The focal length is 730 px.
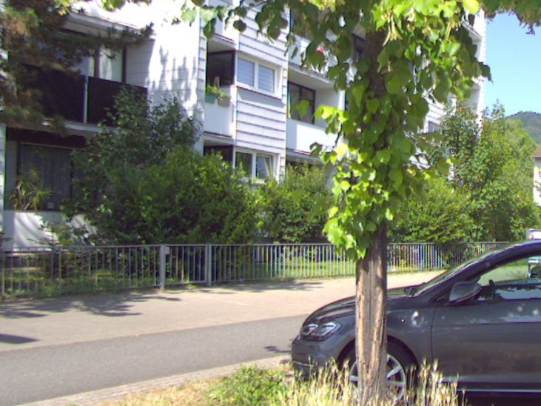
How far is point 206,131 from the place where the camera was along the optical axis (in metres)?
20.3

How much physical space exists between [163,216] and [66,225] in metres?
2.23

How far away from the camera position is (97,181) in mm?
17118

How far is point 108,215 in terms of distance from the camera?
49.3 feet

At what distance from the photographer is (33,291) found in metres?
12.8

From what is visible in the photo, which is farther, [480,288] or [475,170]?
[475,170]

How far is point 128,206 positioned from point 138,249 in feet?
2.93

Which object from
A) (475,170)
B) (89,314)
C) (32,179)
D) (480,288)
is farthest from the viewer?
(475,170)

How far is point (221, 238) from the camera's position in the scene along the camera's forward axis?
15.1 meters

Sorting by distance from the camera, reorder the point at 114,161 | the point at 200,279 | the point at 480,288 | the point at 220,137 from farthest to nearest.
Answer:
the point at 220,137, the point at 114,161, the point at 200,279, the point at 480,288

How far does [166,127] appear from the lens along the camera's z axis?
17035mm

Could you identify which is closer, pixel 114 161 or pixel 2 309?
pixel 2 309

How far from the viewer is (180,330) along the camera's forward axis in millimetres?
9464

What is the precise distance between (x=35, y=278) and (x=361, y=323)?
10287 millimetres

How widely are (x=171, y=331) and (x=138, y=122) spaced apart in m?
8.52

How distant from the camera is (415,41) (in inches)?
138

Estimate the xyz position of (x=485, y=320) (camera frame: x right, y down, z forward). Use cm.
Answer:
(170, 90, 567)

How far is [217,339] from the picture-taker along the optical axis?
345 inches

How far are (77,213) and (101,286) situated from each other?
6.23 meters

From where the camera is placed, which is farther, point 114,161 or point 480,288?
point 114,161

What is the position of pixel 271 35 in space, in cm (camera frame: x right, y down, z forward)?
(2, -88, 406)

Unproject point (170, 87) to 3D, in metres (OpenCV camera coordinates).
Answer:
(-2.63, -2.96, 20.21)

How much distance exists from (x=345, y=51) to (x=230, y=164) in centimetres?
1157
